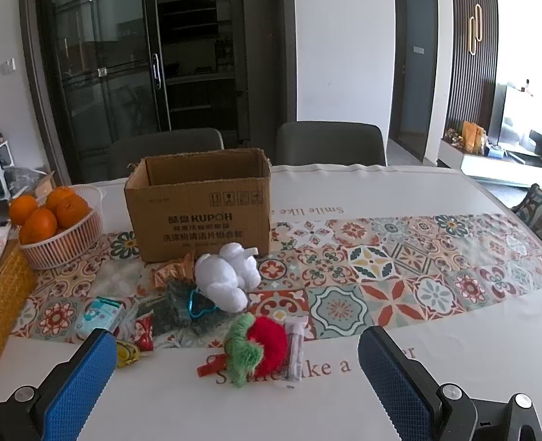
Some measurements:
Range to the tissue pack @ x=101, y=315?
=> I'd say 364 mm.
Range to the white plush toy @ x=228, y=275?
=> I'd say 390 mm.
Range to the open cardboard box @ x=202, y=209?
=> I'd say 453 mm.
